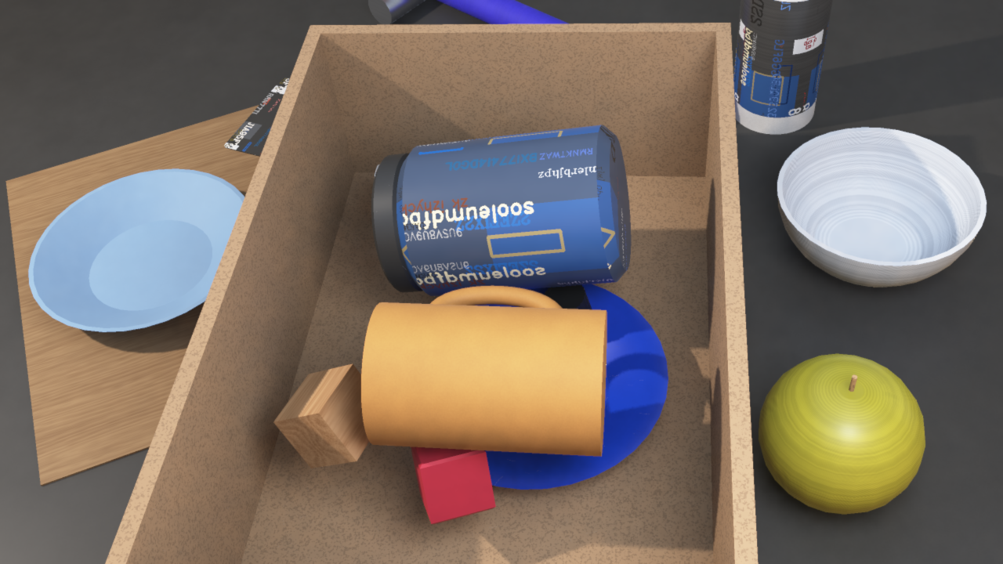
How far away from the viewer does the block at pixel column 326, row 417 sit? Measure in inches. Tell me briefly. Maybe 20.7 inches.
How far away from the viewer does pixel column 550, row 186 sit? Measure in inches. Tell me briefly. Maybe 22.6 inches.
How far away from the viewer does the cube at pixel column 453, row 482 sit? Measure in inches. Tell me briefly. Maybe 20.9 inches.
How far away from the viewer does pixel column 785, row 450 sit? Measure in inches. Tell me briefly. Maybe 20.9 inches.
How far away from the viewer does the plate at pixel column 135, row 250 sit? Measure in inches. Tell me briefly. Maybe 28.8 inches.
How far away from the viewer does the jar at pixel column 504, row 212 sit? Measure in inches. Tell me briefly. Maybe 22.8 inches.
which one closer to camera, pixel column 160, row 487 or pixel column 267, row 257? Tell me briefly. Pixel column 160, row 487, I think.
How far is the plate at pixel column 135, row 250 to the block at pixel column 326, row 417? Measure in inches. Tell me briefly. Around 10.9 inches.
